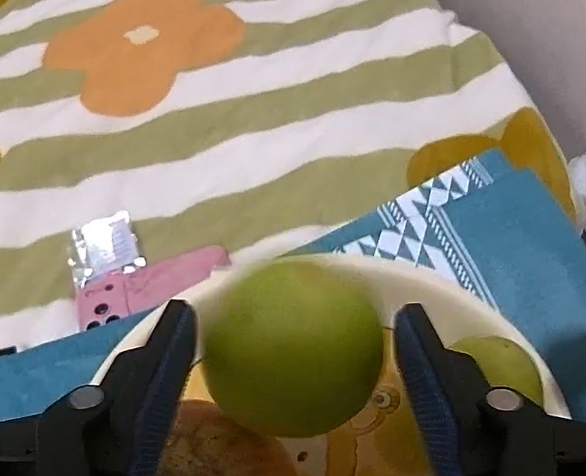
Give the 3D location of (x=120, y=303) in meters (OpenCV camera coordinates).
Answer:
(-0.158, 0.062, 0.393)

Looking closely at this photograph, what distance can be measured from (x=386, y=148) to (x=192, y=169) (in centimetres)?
21.5

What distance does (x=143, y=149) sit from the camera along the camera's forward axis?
0.491 metres

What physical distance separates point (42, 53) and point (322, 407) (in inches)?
25.58

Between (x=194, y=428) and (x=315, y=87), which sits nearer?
(x=194, y=428)

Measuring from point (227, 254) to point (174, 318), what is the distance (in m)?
0.326

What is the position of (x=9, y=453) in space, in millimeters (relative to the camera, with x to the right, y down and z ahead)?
(-52, 41, 65)

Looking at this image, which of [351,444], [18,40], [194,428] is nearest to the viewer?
[194,428]

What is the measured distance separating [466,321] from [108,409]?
0.146 m

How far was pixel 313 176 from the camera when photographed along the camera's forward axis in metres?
0.469

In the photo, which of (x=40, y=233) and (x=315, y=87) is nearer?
(x=40, y=233)

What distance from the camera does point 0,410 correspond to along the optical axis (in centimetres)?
17.4

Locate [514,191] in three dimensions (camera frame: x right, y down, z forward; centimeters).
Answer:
(12.9, -2.5, 24.1)

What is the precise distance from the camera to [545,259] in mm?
218

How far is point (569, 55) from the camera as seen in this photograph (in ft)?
2.060

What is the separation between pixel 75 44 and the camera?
553 mm

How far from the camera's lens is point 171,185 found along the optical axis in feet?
1.545

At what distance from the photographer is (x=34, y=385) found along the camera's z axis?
183 millimetres

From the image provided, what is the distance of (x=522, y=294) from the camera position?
21.0 centimetres

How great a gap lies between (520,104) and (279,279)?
52.5cm

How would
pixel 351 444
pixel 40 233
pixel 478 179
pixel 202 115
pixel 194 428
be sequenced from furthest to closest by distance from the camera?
pixel 202 115 > pixel 40 233 > pixel 478 179 > pixel 351 444 > pixel 194 428

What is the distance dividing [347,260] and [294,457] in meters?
0.085

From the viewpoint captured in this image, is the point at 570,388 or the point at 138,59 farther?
the point at 138,59
